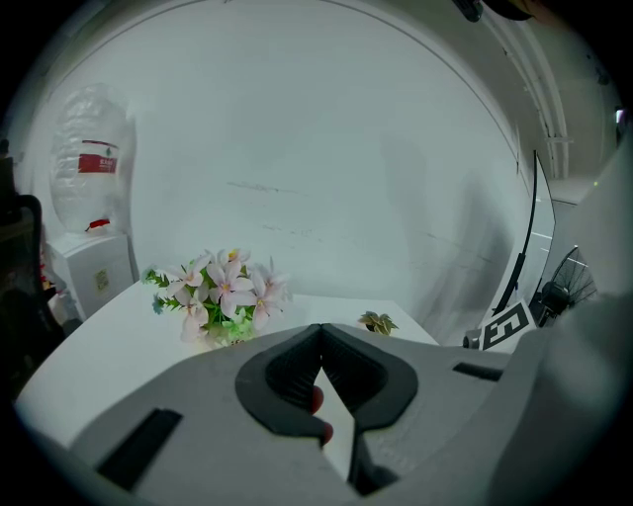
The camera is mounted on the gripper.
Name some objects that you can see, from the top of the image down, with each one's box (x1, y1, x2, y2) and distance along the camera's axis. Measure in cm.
pink flower bouquet: [141, 249, 291, 344]; 17.6 cm
small green succulent plant: [359, 311, 399, 336]; 30.5 cm

